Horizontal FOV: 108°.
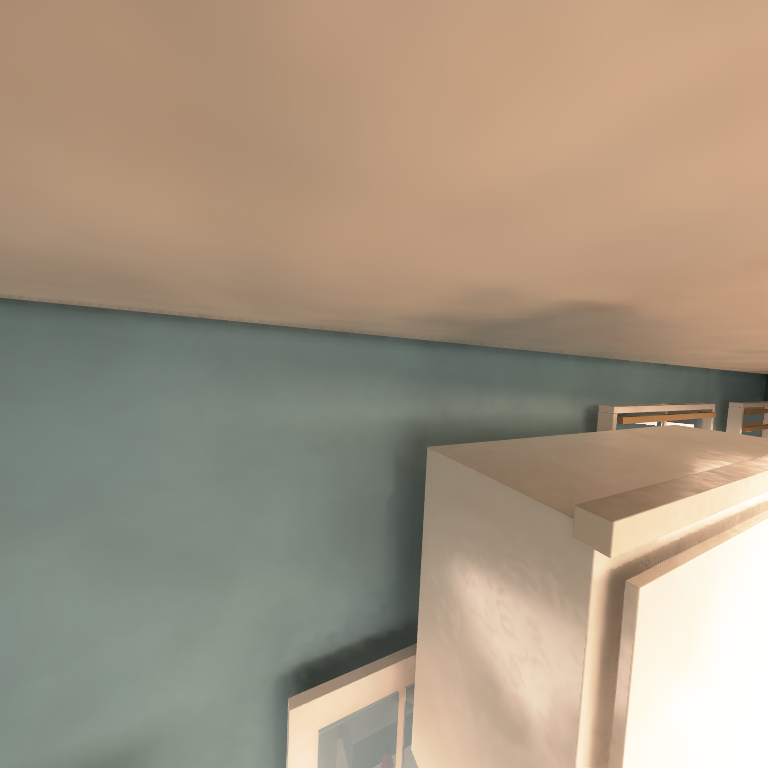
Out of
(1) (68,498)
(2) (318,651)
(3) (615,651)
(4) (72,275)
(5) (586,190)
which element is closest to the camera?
(5) (586,190)

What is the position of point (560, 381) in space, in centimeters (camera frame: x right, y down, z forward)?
(77.9, -1.1, 122.8)

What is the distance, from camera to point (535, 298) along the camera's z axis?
0.371 meters

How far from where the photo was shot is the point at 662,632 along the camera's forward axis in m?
0.363

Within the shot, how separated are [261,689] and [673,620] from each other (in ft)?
3.262

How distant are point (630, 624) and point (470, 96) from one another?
0.534m

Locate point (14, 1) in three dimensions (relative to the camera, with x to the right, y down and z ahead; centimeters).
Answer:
(-10.9, -11.3, 8.2)

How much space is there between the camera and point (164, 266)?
310 mm

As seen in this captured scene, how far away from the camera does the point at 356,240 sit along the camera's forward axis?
226 mm

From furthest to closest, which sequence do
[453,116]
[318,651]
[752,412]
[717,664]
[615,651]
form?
1. [752,412]
2. [318,651]
3. [717,664]
4. [615,651]
5. [453,116]

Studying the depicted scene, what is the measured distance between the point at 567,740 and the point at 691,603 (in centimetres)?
25.5

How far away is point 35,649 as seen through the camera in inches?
22.88

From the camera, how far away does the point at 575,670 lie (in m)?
0.366

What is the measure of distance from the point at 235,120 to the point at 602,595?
1.887 feet

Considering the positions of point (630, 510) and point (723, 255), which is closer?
point (723, 255)

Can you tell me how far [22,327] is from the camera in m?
0.543

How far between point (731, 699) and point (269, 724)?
1075mm

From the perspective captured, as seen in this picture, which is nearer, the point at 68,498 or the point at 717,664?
the point at 717,664

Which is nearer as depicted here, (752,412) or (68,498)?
(68,498)

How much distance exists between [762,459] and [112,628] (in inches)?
56.56

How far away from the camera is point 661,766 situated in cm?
39.1

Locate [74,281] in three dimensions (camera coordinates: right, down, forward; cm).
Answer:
(-43.3, -14.3, 38.9)

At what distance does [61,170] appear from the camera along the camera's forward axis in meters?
0.156
